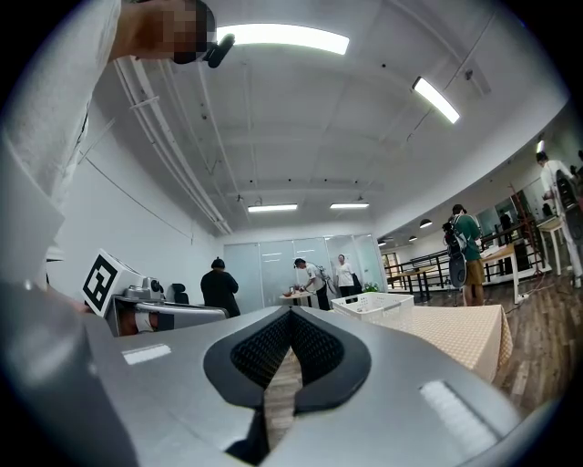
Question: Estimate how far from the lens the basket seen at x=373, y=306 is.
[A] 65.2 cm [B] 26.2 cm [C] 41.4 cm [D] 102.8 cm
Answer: [A]

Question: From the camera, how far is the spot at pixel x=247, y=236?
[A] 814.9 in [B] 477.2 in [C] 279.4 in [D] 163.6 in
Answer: [D]

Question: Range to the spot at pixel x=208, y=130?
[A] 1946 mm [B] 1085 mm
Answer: [A]

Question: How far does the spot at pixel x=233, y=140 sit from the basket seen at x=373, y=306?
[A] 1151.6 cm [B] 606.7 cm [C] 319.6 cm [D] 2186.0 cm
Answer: [C]

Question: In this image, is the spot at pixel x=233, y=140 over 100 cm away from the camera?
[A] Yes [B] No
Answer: [A]

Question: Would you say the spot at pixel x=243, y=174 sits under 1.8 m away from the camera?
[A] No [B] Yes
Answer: [A]

